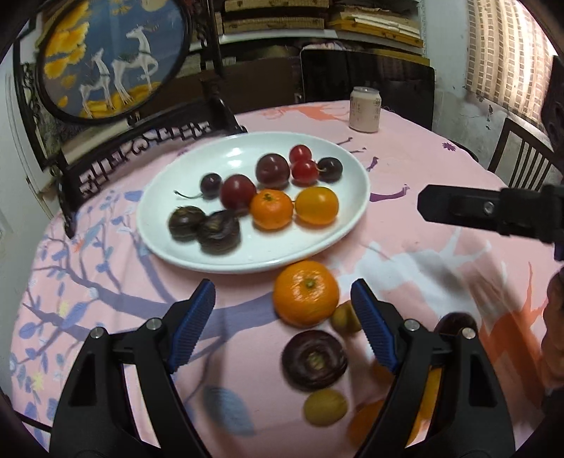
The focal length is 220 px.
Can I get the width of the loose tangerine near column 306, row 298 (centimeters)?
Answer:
4.4
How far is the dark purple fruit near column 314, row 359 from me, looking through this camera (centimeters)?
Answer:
10.9
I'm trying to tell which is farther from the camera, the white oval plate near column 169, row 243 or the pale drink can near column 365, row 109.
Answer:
pale drink can
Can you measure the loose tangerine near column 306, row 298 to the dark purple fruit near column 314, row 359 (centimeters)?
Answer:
3.9
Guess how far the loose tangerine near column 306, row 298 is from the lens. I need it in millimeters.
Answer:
126
